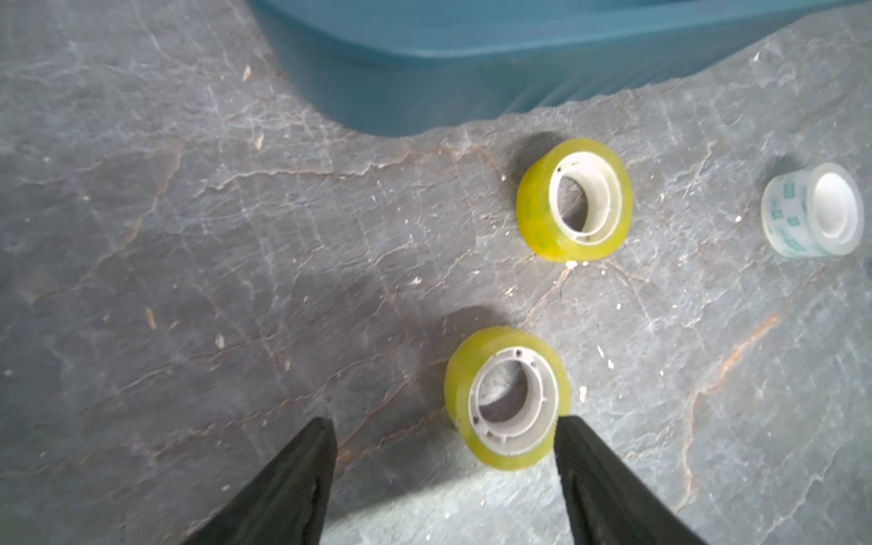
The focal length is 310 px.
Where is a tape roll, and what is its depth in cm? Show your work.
Location: (513, 443)
Edge pixels: (457, 429), (560, 361)
Span in pixels = sqrt((560 - 457)**2 + (429 - 361)**2) = 123 px
Physical span ~ 4.5 cm
Depth = focal length * physical span / span in pixels = 310 * 4.5 / 123 = 11.3 cm
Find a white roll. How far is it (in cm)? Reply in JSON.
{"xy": [800, 231], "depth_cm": 16.2}
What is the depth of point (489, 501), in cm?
12.4
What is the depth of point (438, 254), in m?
0.12
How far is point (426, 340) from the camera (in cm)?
12.2
